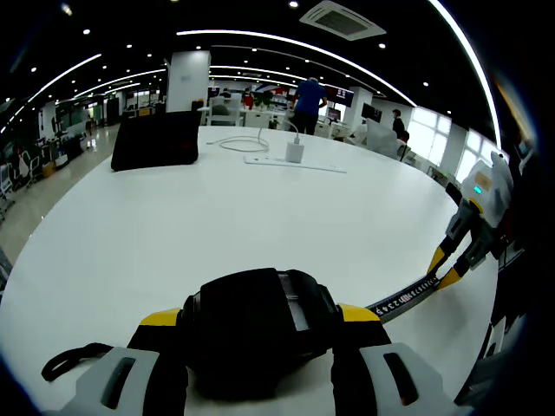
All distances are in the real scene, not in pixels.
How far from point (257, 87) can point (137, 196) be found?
6507mm

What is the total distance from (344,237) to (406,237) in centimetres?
15.1

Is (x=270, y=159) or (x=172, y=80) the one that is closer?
(x=270, y=159)

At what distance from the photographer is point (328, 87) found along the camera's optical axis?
8.947 ft

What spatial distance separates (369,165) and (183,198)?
72.6cm

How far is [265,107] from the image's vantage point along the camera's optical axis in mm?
3001

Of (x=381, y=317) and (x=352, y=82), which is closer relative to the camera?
(x=381, y=317)

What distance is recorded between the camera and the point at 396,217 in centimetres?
32.5

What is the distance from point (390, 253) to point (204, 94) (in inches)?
231.32

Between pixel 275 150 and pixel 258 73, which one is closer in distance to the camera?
pixel 275 150

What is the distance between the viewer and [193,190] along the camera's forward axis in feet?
0.95

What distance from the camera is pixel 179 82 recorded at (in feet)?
12.42

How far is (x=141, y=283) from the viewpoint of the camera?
0.460 ft

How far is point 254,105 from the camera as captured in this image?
3.09 m

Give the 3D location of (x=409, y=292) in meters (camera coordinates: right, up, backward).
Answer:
(0.168, -0.085, -0.156)

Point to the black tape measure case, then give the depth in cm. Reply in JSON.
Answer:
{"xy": [256, 333], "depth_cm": 5.8}

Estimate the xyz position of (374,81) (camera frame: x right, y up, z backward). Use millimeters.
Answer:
(3177, 4093, -3585)

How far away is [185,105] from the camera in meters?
4.25
